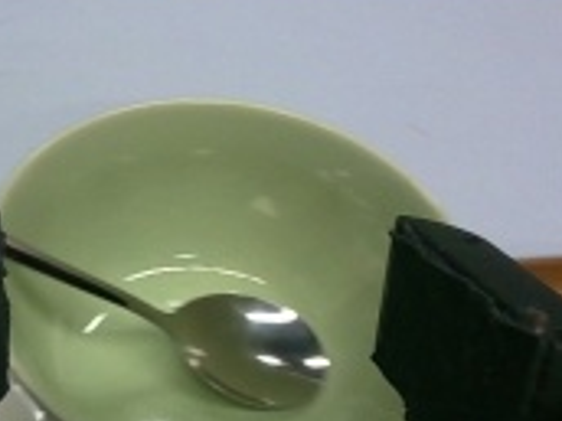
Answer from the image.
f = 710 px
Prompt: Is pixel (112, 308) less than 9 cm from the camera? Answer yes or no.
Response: No

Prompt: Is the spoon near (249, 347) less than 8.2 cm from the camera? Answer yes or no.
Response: No

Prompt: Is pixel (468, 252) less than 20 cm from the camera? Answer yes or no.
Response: Yes

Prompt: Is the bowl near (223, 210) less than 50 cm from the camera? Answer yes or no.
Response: Yes

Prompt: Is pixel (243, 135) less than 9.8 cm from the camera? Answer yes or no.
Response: No

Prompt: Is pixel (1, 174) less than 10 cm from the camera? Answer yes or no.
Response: No

